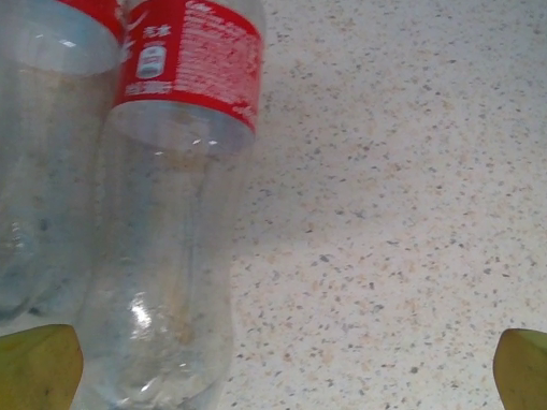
Gripper direction (vertical, image) to get closer to the red label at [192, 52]: up.
As seen in the photo, from the bottle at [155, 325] the gripper is off to the right.
Sliding the bottle over to the red label would move it in the image in this vertical direction: up.
As viewed by the camera, the gripper fingers sit, relative to the red label, on the right.
